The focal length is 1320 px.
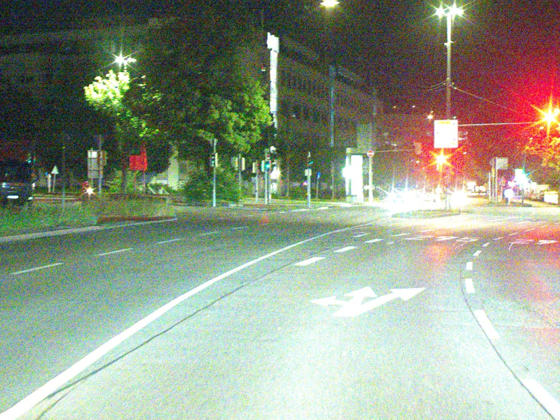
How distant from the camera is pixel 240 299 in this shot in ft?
59.0

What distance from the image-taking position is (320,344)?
13.0 metres

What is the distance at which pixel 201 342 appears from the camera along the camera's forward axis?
518 inches

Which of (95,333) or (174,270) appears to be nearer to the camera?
(95,333)

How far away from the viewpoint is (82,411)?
9083mm

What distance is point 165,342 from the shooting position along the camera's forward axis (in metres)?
13.1

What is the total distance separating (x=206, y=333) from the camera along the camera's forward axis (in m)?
13.9

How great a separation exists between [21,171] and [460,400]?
6471 centimetres

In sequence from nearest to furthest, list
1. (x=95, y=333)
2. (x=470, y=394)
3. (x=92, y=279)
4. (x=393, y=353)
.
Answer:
(x=470, y=394) → (x=393, y=353) → (x=95, y=333) → (x=92, y=279)

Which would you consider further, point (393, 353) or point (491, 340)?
point (491, 340)

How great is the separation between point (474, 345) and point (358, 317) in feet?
9.35

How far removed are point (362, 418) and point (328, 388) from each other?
1379mm

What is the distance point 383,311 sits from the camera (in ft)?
54.6

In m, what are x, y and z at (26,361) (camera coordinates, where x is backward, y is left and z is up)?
(-11.46, 2.20, -1.31)

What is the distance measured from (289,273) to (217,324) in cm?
890

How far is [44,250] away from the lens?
1144 inches

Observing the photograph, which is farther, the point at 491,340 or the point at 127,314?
the point at 127,314

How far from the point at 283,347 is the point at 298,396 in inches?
115

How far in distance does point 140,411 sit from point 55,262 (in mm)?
16019

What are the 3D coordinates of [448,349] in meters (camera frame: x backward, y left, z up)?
(-12.88, -1.64, -1.35)

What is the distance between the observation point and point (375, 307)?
17.3 metres

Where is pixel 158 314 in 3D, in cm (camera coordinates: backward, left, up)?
(-1569, 144, -124)

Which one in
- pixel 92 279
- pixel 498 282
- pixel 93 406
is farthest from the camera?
pixel 498 282
